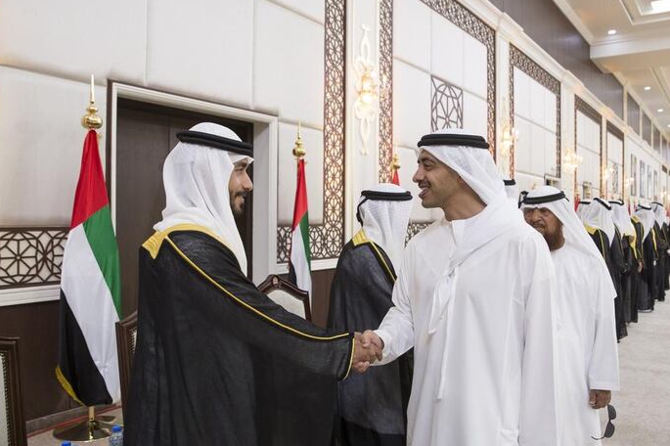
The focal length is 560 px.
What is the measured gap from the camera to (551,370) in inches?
61.7

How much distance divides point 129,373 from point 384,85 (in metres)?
4.01

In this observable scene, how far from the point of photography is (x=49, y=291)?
113 inches

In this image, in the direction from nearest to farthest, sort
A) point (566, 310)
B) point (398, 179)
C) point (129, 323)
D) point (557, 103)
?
point (129, 323)
point (566, 310)
point (398, 179)
point (557, 103)

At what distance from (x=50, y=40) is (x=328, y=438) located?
7.85 ft

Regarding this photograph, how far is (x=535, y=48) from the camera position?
9000 mm

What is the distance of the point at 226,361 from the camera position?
1.61 metres

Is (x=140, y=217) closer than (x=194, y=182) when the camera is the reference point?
No

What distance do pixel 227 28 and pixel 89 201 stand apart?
5.27 ft

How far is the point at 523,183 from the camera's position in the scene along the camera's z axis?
8.77 metres

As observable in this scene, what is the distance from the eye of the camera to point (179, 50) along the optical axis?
11.4ft

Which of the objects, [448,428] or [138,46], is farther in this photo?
[138,46]

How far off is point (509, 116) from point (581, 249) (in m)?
5.71

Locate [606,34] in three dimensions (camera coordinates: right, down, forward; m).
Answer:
(5.96, -4.13, 12.22)

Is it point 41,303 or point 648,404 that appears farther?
point 648,404

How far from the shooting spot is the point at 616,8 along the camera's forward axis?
1062 centimetres

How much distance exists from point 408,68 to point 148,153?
3108 mm

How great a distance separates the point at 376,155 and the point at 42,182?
9.82 ft

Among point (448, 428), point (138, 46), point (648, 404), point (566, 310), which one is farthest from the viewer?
point (648, 404)

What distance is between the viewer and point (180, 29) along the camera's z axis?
3.48 meters

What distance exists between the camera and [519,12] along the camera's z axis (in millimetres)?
8546

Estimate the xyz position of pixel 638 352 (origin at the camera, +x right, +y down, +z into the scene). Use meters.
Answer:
(3.20, 1.37, 5.88)

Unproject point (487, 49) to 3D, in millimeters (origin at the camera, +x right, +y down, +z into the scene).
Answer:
(2038, -2318, 7478)
